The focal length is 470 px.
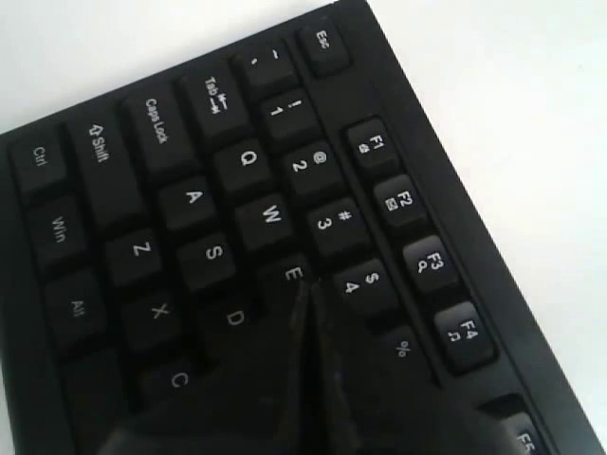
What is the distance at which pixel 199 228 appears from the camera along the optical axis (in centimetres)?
13.6

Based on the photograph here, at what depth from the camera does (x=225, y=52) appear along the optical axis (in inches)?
6.08

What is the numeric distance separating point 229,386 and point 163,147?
9.4 cm

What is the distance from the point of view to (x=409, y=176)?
136 mm

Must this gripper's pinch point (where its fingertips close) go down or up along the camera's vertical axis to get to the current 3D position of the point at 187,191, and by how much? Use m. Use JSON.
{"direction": "up", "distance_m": 0.039}

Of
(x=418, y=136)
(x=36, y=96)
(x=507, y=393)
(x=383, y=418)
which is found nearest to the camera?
(x=383, y=418)

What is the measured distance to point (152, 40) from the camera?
0.17 meters

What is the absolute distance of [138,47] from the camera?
0.17 metres

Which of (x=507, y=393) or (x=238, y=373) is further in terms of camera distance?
(x=507, y=393)

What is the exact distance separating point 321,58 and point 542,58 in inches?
3.00

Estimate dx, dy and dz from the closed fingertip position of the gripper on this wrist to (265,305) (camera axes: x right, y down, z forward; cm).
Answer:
(-1.2, -0.7, 0.8)

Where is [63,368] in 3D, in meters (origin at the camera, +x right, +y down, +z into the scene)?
(-0.066, 0.044, 0.130)

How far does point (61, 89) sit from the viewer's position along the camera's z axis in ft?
0.54

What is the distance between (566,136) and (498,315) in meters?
0.07

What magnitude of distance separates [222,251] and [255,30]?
8.3 centimetres

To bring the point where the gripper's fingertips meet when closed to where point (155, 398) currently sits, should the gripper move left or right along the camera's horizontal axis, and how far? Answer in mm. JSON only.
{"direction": "left", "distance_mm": 41}

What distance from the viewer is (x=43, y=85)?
166 mm

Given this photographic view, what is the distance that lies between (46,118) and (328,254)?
0.10 metres

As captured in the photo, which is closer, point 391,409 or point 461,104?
point 391,409

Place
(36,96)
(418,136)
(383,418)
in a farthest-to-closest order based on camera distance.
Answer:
(36,96)
(418,136)
(383,418)

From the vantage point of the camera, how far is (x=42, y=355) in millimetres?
133

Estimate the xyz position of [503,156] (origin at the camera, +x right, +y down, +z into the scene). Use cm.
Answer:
(6.4, -1.7, 15.2)

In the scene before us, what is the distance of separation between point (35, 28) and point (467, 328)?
177mm

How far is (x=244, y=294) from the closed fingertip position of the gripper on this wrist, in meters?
0.02

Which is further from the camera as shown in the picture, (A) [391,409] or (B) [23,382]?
(B) [23,382]

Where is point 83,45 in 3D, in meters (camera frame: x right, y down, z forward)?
(-0.078, -0.058, 0.169)

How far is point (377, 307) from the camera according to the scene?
0.13 m
